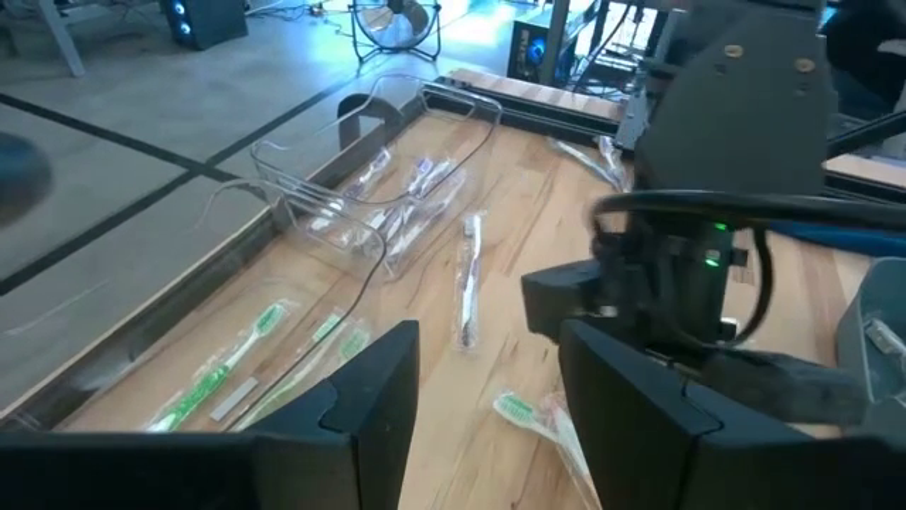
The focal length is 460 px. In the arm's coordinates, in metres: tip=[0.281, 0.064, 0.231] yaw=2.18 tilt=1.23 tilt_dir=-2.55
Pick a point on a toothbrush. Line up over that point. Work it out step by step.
Toothbrush: at (275, 313)
Going straight down, the gripper lands: below the picture
Error right in the picture ~ -0.161 m
Error up in the picture ~ 0.213 m
Picture right, in the arm's axes = (cos(yaw), sin(yaw)) = (cos(2.18), sin(2.18)) = (-0.572, 0.820)
Picture up, in the arm's axes = (-sin(yaw), cos(yaw)) = (-0.820, -0.572)
Move = error right * picture right + error up * picture up = -0.161 * (-0.572, 0.820) + 0.213 * (-0.820, -0.572) = (-0.083, -0.254) m
Target = tip + move = (0.281, 0.064) + (-0.083, -0.254) = (0.198, -0.190) m
Length of the move = sqrt((-0.083)**2 + (-0.254)**2) = 0.267 m
Lined up before moving (within 0.02 m)? 0.267 >= 0.02, so no
